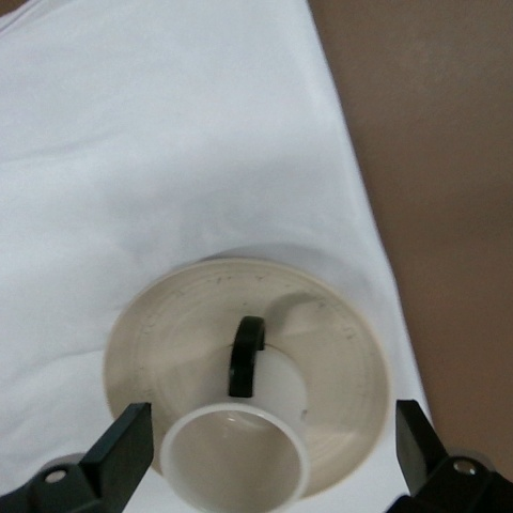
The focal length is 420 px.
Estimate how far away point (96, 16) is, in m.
0.275
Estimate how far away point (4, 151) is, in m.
0.307
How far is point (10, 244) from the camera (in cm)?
33.0
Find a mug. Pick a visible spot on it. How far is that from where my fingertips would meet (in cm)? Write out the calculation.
Where the fingertips would meet: pixel (274, 408), depth ≈ 16.4 cm
Mug: pixel (235, 462), depth ≈ 32.9 cm
Ahead = object depth − fingertip depth = 32.9 − 16.4 = 16.5 cm
Right of the fingertips ≈ -4.2 cm
Down from the fingertips ≈ 10.4 cm
Distance = √(ahead² + right² + down²) = √(16.5² + (-4.2)² + 10.4²) = 20.0 cm
